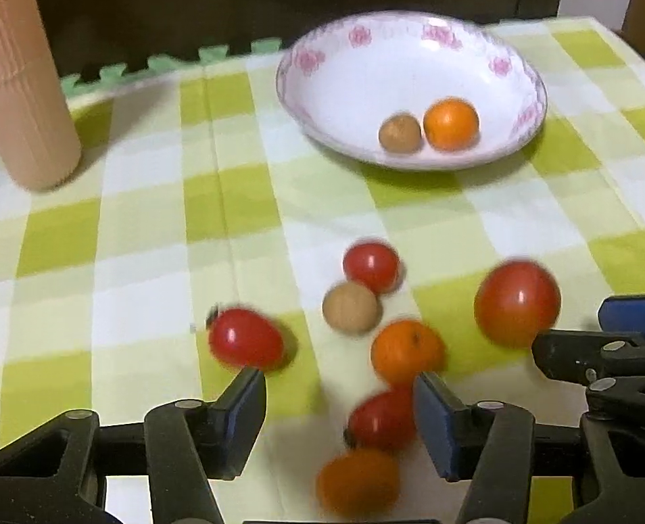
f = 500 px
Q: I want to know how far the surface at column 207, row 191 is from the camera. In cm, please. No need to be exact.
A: 31 centimetres
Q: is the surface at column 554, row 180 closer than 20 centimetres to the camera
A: no
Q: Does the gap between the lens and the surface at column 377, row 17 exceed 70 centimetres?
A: no
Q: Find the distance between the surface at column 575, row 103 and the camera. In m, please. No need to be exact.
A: 0.35 metres
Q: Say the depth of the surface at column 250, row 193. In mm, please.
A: 303 millimetres
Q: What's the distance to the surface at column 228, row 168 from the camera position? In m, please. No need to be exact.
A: 0.32 metres
